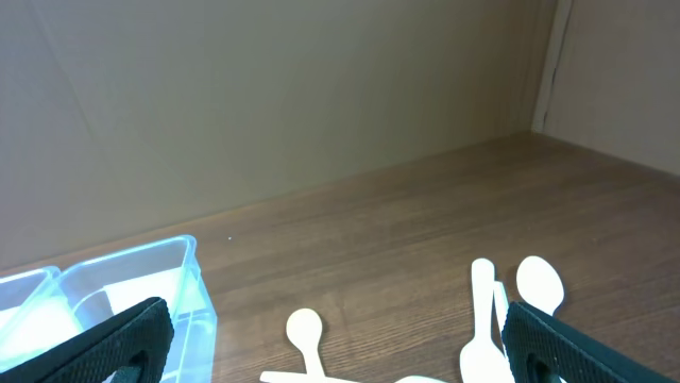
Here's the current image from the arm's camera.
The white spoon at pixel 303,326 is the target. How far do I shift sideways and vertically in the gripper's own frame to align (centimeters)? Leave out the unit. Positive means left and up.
3.4, -19.0
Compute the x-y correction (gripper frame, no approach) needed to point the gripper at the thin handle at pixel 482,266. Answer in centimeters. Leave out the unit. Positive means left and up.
-15.4, -15.5
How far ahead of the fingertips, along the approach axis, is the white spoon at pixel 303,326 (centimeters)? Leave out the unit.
17.9
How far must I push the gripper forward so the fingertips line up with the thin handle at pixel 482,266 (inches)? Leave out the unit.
9.0
